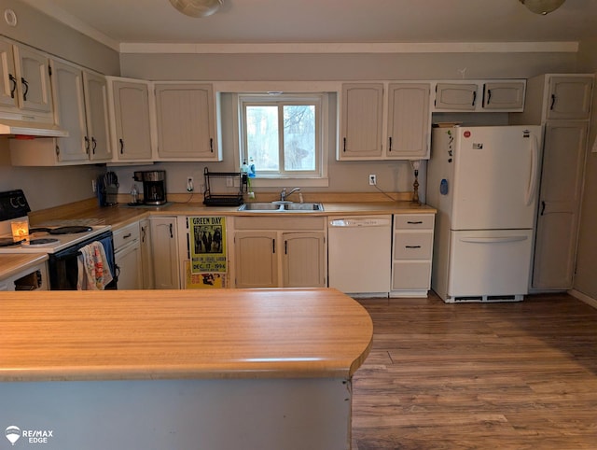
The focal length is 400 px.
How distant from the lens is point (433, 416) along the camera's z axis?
6.92 ft

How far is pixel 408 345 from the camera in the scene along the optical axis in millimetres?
2881

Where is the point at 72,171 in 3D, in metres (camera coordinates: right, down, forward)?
(-1.93, -0.46, 3.39)

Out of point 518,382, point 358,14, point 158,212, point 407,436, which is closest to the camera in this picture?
point 407,436

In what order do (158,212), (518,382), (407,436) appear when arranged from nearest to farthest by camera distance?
(407,436) → (518,382) → (158,212)

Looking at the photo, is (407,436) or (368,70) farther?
(368,70)

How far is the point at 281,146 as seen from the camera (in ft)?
13.6

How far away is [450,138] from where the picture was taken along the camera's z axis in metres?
3.52

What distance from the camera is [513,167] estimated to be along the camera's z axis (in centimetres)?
343

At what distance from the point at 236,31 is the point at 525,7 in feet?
7.25

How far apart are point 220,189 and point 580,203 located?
11.4 ft

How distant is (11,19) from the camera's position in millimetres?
2385

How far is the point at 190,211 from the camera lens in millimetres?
3574

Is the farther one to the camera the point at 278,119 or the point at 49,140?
the point at 278,119

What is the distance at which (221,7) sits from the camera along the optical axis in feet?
9.29

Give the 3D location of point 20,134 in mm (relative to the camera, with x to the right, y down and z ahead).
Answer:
(-1575, -511, 2252)

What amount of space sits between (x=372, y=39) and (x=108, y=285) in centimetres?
309

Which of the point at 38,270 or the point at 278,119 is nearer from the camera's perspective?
the point at 38,270

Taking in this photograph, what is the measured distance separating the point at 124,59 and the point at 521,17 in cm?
349

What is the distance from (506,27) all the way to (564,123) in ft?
3.30

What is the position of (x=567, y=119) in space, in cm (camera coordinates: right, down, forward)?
(241, -95, 355)

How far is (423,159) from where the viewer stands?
3914 millimetres

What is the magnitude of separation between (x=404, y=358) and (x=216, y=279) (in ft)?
6.05
